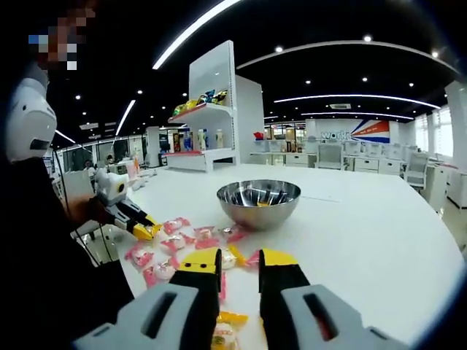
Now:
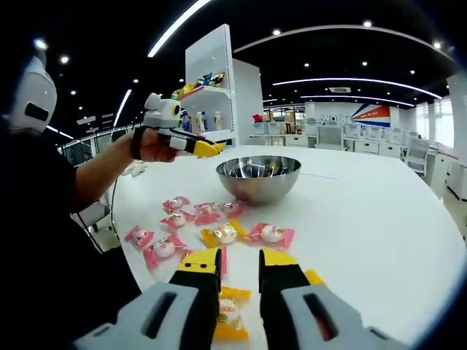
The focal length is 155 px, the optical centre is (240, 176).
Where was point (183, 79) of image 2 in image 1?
[186, 94]
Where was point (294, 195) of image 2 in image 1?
[294, 220]
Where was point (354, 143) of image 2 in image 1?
[354, 160]
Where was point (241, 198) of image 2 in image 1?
[241, 224]
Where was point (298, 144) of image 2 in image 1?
[299, 162]
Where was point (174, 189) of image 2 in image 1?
[174, 209]
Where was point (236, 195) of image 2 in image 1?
[235, 220]
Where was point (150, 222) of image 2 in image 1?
[150, 242]
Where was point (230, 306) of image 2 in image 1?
[228, 330]
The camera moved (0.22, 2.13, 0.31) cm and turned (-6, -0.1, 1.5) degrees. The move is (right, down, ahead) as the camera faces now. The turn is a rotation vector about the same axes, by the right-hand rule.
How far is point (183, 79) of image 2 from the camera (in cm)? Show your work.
In image 1: (186, 94)
Lens distortion: too large to triangulate
Depth by eye ≈ 383.9 cm
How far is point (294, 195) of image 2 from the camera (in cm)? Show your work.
In image 1: (294, 220)
Lens distortion: too large to triangulate
Depth by eye ≈ 38.3 cm
